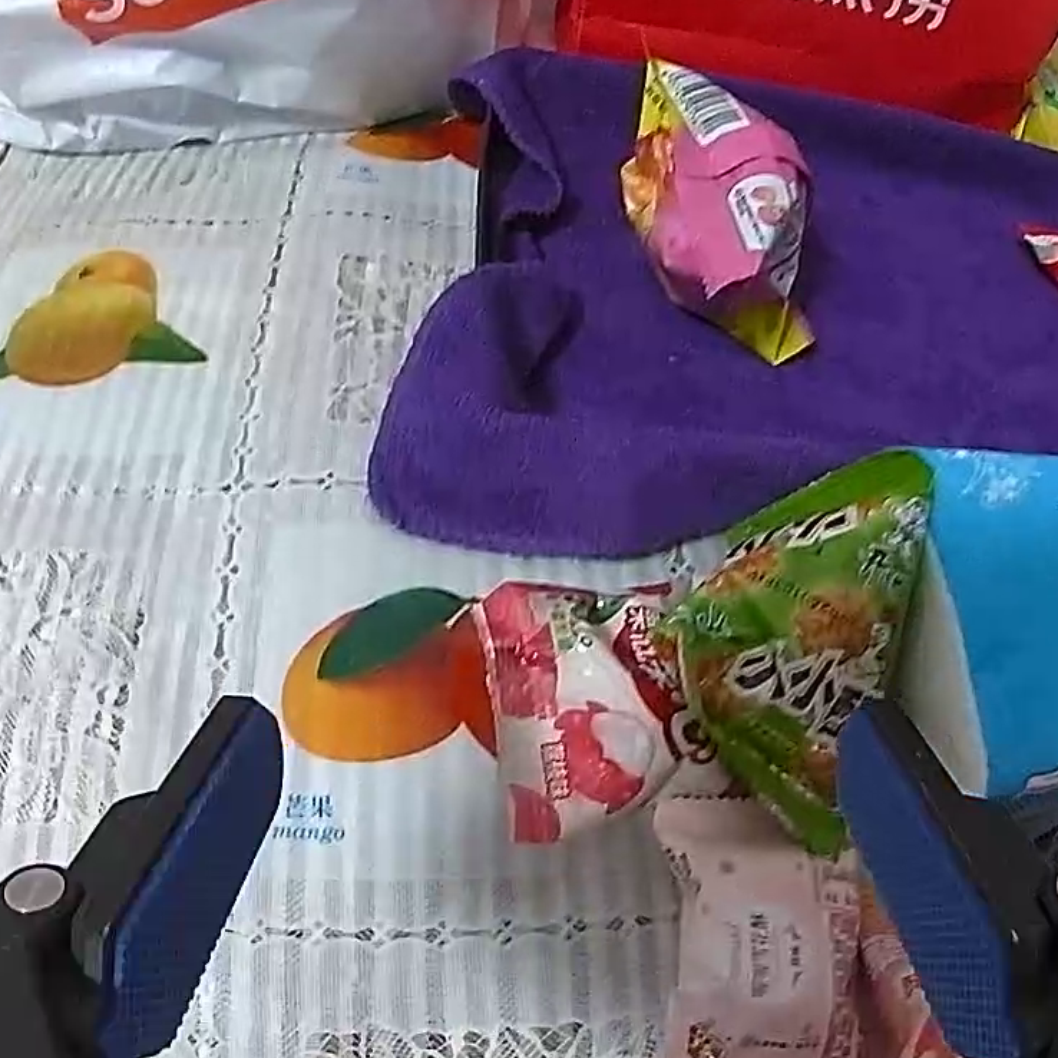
1. Which direction, right or left, gets the red-and-white lychee snack packet at [578, 683] over to the green packet at [786, 637]?
right
2. Which direction, right or left, would a robot push the purple towel at [515, 456] to get it to the green packet at [786, 637]?
right
3. The green packet at [786, 637] stays where it is. Does the purple towel at [515, 456] need to move up or down in the image to get there?
down
4. Is the red-and-white lychee snack packet at [578, 683] down or up from the purple towel at [515, 456], going by the image?
down
5. Is the red-and-white lychee snack packet at [578, 683] wider than 9.1 cm in width? Yes or no?
no
